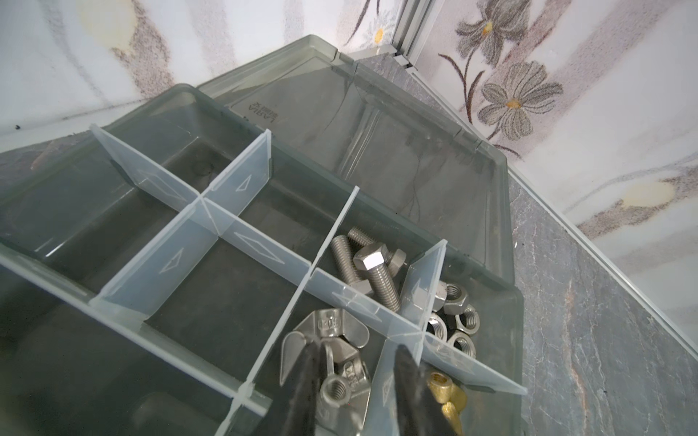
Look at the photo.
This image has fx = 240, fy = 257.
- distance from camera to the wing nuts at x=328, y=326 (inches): 6.4
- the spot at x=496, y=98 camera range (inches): 15.5
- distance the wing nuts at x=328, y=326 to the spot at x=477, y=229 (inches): 7.6
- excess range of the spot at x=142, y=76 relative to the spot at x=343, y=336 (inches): 2.5
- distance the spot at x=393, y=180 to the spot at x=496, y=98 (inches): 10.5
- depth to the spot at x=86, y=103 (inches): 8.4
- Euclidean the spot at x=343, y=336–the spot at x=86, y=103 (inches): 11.4
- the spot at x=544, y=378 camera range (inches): 8.4
